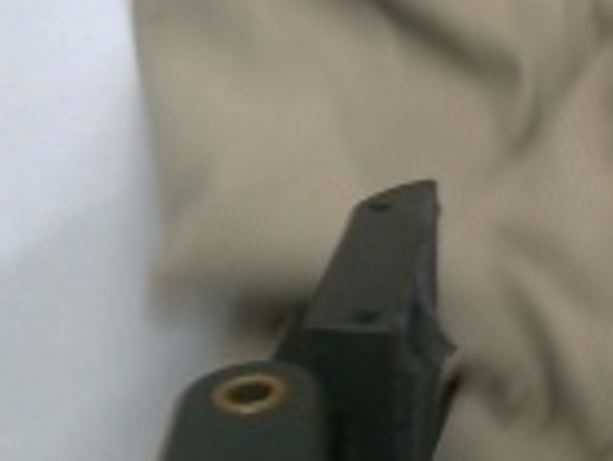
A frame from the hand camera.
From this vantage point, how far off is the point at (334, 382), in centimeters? 7.6 centimeters
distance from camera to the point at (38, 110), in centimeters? 18.6 centimeters
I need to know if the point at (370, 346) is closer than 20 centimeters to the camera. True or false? true
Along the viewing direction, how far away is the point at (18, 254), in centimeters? 17.4 centimeters
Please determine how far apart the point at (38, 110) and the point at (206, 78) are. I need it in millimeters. 33 millimeters
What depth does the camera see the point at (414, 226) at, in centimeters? 9.7 centimeters
